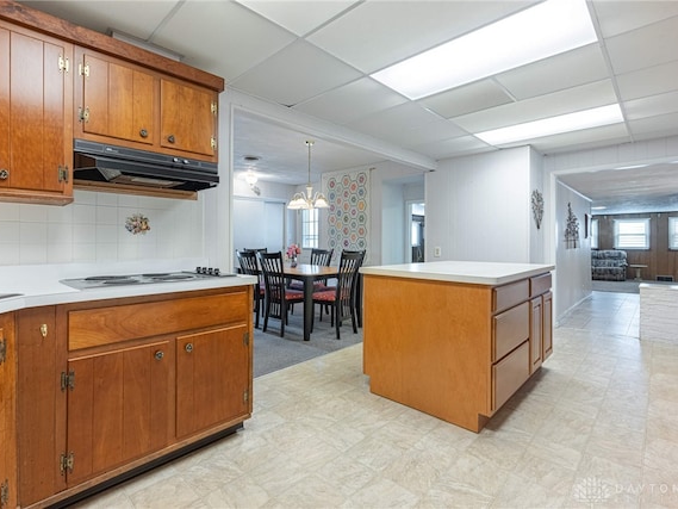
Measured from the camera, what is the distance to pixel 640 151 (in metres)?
4.29

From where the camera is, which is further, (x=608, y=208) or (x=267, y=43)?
(x=608, y=208)

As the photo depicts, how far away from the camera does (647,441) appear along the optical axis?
6.86 ft

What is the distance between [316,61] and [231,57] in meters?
0.54

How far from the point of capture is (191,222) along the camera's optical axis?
2.47m

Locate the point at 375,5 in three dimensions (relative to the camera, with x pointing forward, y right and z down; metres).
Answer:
(1.79, 0.18, -1.24)

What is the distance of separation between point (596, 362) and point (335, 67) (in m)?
3.49

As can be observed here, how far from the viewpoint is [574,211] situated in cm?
681

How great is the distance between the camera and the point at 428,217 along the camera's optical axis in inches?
211

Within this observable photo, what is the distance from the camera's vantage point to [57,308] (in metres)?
1.41

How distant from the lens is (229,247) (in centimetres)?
271

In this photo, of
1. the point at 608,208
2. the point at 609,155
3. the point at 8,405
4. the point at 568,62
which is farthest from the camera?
the point at 608,208

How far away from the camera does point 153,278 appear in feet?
6.56

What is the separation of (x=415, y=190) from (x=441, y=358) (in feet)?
15.0

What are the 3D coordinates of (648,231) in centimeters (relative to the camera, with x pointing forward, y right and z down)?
(1212, 1006, -74)

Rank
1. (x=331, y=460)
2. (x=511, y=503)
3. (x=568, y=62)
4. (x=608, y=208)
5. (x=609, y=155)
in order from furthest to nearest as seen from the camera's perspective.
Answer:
1. (x=608, y=208)
2. (x=609, y=155)
3. (x=568, y=62)
4. (x=331, y=460)
5. (x=511, y=503)

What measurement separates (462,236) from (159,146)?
4.06 meters

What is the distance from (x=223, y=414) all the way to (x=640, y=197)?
996cm

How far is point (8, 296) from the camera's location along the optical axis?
1.30 m

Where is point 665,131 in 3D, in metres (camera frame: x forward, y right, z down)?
(3.90, 3.41, -1.28)

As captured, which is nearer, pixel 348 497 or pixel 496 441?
pixel 348 497

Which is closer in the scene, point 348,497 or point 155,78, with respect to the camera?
point 348,497

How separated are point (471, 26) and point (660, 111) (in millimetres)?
2504
